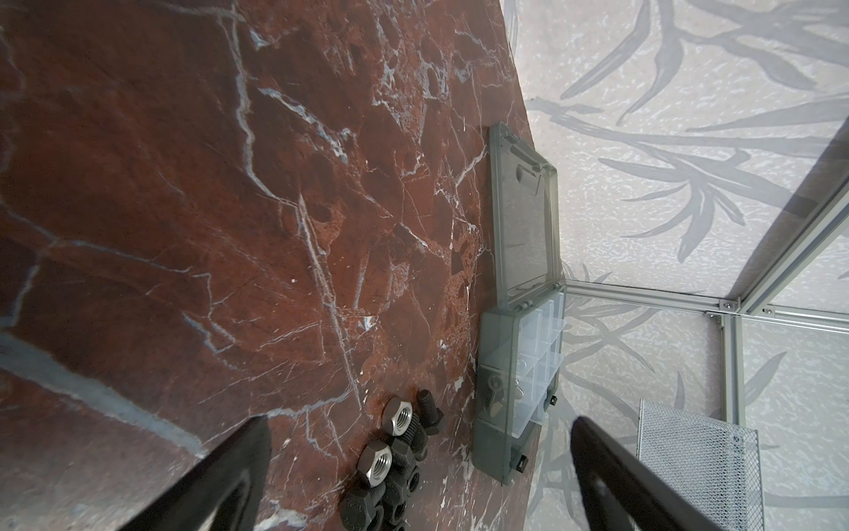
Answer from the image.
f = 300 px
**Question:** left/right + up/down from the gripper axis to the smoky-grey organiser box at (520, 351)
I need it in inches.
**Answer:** right by 4.6 in; down by 6.1 in

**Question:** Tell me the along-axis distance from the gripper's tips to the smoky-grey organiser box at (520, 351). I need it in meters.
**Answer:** around 0.210 m

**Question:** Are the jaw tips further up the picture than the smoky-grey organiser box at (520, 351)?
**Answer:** no

